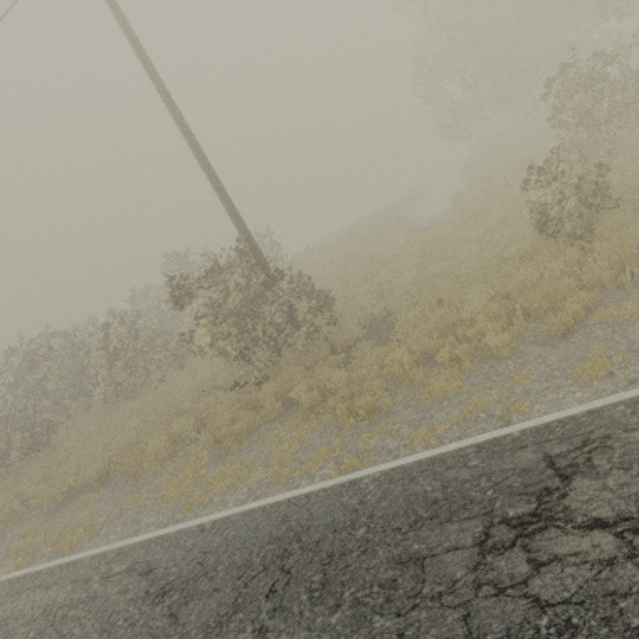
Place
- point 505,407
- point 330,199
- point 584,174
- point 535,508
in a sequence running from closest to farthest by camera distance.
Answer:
point 535,508
point 505,407
point 584,174
point 330,199

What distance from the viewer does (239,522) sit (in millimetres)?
8454

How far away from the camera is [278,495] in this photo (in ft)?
28.1

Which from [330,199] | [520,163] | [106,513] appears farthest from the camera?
[330,199]

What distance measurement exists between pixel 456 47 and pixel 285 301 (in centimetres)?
2471

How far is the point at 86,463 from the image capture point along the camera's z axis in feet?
48.4

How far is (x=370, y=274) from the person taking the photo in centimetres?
1665

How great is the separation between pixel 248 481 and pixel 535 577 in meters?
6.04

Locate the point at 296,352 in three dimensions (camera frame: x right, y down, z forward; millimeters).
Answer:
(-479, 775, 13927)

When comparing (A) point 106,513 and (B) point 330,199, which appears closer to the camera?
(A) point 106,513

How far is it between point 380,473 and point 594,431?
2.92 m

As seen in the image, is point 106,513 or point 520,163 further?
point 520,163

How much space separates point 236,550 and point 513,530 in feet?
13.3

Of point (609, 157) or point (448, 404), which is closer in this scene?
point (448, 404)

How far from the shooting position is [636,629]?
3738 mm

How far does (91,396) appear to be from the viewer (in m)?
22.3

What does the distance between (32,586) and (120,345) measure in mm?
9568

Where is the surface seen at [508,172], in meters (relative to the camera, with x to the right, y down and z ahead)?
(8.06, -6.27, 21.48)

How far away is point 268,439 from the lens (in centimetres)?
1091

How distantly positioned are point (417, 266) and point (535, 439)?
997cm

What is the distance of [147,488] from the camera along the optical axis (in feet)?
40.1

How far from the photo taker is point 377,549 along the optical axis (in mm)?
6114
